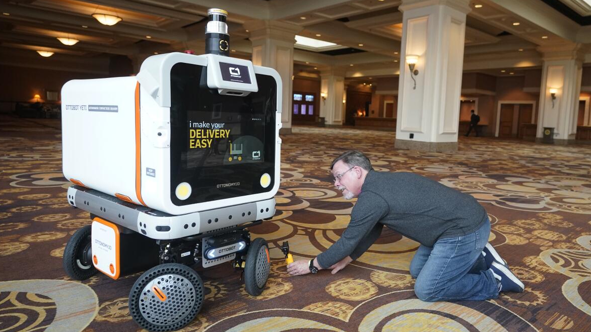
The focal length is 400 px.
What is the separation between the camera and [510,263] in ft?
7.21

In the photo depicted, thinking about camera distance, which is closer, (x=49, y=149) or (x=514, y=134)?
(x=49, y=149)

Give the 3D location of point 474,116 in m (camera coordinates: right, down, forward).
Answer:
(8.54, -2.35, 18.91)

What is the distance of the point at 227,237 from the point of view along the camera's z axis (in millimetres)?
1592

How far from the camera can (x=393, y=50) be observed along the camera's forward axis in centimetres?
1614

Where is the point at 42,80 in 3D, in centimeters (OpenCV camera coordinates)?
(-1500, -505, 2360)

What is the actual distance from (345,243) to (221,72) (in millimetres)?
886

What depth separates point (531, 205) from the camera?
3.63 m

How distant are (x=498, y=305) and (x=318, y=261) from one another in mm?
788

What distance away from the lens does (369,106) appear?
31.7m

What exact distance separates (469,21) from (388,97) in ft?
52.5

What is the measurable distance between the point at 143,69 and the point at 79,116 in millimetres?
603

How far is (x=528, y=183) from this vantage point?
4.92 m

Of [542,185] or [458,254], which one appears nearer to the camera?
[458,254]

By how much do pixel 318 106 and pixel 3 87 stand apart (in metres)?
20.5

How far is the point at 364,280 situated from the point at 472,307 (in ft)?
1.58

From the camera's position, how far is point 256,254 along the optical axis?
163 centimetres

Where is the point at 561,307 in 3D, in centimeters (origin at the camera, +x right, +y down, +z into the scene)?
(113, 60, 167)

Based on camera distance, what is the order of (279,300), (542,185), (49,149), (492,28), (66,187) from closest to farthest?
(279,300)
(66,187)
(542,185)
(49,149)
(492,28)

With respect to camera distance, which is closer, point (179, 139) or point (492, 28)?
point (179, 139)

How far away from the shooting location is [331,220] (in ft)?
9.79

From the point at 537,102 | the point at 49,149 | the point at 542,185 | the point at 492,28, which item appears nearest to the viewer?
the point at 542,185

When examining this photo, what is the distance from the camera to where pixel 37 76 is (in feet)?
77.0
